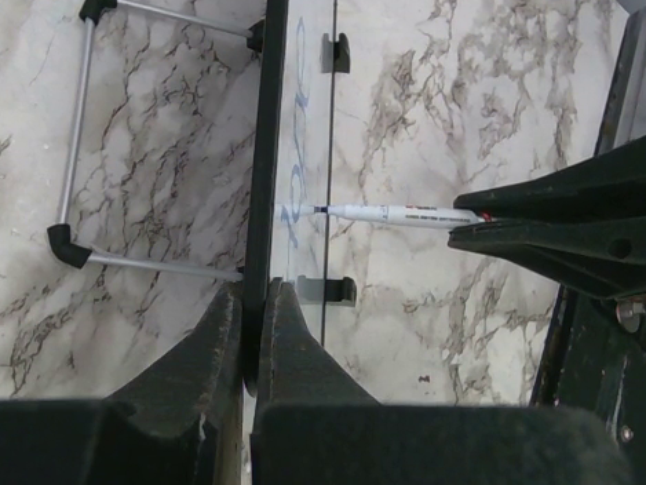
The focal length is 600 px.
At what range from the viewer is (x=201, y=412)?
0.071 m

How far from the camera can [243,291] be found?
130mm

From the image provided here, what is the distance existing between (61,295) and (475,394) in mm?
277

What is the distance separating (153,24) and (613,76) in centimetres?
49.1

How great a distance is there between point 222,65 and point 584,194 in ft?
0.727

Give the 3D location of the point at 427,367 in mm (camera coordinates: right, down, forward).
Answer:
(68, 82, 400)

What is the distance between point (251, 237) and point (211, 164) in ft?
0.719

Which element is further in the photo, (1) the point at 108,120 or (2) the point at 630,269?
(1) the point at 108,120

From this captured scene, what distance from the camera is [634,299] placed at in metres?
0.278

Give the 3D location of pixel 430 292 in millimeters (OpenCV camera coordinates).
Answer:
(73, 34, 416)

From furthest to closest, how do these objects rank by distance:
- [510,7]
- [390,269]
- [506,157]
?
1. [510,7]
2. [506,157]
3. [390,269]

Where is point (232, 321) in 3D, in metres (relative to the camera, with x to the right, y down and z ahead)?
(-0.018, 0.015, 0.114)

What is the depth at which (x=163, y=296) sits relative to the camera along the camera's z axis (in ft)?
1.025

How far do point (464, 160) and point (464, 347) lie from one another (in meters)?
0.144

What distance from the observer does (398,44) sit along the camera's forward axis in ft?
1.504

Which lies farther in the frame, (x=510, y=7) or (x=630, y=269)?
(x=510, y=7)

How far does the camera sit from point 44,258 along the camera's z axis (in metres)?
0.284

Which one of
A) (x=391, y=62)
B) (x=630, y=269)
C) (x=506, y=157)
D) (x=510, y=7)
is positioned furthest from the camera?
(x=510, y=7)

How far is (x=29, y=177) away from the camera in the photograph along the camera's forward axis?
28.8cm

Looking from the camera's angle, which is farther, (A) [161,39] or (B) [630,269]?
(A) [161,39]

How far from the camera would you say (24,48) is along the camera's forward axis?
0.300m

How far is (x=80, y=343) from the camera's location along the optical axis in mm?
284

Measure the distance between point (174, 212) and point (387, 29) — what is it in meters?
0.237
